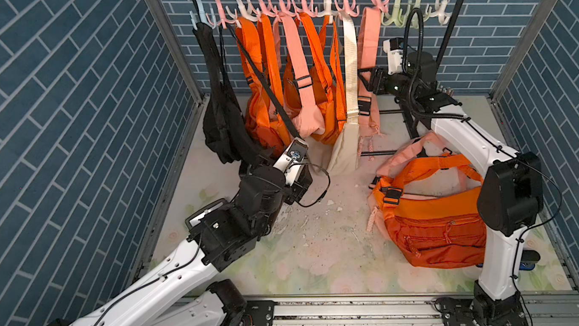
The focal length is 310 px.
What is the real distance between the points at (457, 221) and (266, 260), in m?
0.526
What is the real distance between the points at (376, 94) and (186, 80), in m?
0.769
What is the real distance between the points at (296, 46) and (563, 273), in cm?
91.4
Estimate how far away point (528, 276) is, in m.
0.823
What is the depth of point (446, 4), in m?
0.754
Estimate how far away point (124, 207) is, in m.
0.832
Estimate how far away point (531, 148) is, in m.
1.070
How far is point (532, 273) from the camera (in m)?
0.825
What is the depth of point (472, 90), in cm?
127.3
